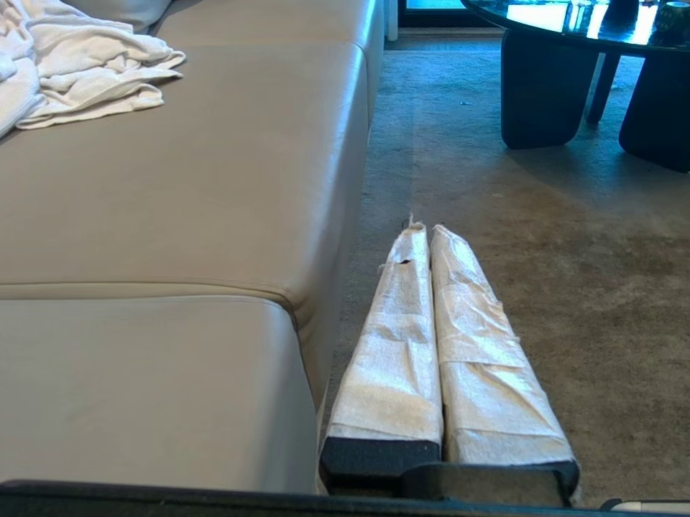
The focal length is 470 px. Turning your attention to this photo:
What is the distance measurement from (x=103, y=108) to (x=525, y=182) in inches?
40.64

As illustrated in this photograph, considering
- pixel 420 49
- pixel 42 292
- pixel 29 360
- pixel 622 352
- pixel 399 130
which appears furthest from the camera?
pixel 420 49

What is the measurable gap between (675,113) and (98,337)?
1476 millimetres

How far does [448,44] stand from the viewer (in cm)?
215.1

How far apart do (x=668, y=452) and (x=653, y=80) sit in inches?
40.47

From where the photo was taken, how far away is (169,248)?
0.513 metres

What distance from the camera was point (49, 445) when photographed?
13.66 inches

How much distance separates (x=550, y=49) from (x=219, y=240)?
1136mm

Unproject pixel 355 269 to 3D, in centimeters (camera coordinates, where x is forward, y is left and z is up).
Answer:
(107.4, -2.6, -2.6)

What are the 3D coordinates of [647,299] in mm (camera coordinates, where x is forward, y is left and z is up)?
(941, -648, -88)

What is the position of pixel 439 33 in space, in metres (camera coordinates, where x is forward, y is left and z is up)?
(2.271, -0.469, 1.113)

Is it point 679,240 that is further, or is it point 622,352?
point 679,240

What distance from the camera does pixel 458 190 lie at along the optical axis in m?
1.281

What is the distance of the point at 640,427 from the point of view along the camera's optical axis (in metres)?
0.745

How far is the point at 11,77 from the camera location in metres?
0.805

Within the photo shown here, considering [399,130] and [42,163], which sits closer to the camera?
[42,163]

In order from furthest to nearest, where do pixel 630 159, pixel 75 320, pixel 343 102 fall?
pixel 630 159, pixel 343 102, pixel 75 320

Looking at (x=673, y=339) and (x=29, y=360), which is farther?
(x=673, y=339)

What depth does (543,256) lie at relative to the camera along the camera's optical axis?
1.062 meters

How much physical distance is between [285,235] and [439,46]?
6.407 ft

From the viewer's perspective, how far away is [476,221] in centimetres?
117.9

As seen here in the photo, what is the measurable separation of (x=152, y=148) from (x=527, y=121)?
1125 mm

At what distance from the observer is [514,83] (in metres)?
1.295
